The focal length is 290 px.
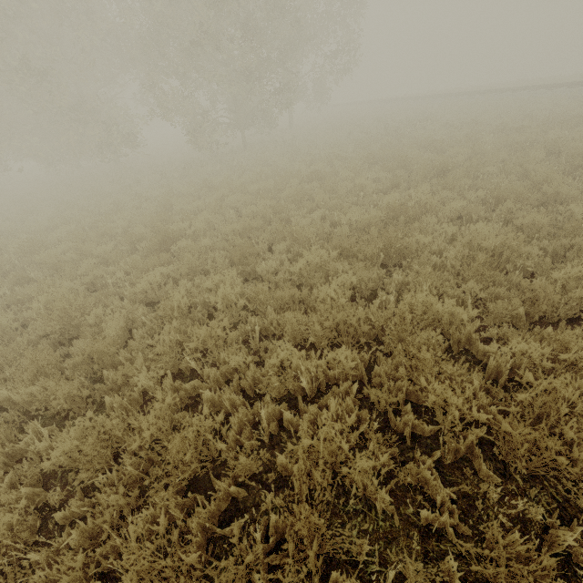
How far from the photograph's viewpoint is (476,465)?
2748 mm

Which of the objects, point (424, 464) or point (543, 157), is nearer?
point (424, 464)

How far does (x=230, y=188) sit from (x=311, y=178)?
3.07 meters

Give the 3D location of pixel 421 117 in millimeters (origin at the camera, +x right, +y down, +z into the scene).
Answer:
(9352, -12567, 21000)

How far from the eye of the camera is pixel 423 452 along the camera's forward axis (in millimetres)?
2969

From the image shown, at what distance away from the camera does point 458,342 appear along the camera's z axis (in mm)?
3838

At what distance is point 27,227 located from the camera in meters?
11.3

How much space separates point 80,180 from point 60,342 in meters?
16.9

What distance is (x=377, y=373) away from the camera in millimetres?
3666

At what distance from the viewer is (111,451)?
10.3ft

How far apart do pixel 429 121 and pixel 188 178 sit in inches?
549

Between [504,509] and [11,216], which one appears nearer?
[504,509]

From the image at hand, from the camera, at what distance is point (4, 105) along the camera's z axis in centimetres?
1756

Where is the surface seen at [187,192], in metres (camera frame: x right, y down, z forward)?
(-4.41, -4.18, 12.34)

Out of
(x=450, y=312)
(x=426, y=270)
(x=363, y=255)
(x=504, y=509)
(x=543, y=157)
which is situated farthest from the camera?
(x=543, y=157)

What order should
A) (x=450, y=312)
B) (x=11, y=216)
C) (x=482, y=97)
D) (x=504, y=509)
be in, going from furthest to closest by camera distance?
(x=482, y=97), (x=11, y=216), (x=450, y=312), (x=504, y=509)

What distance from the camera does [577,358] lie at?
3082 millimetres

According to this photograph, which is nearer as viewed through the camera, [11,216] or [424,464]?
[424,464]

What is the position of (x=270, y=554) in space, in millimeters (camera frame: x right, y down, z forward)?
(-182, 2240, 2484)

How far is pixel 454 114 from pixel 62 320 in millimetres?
22783

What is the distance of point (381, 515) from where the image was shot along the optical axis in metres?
2.59

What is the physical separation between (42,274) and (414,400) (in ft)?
30.6
